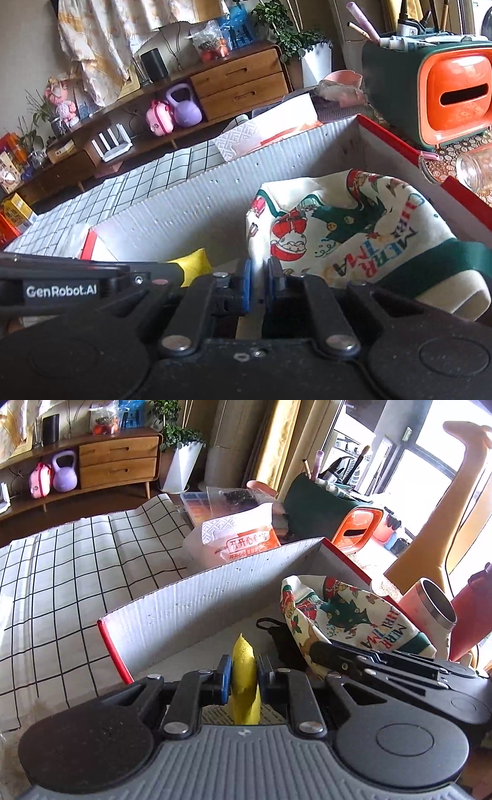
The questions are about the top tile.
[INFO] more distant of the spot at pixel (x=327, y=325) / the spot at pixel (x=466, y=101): The spot at pixel (x=466, y=101)
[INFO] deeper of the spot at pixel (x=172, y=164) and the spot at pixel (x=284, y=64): The spot at pixel (x=284, y=64)
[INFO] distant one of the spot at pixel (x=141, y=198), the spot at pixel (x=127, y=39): The spot at pixel (x=127, y=39)
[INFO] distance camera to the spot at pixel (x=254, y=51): 135.7 cm
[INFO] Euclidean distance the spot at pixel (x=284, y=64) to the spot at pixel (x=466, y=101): 129.6 cm
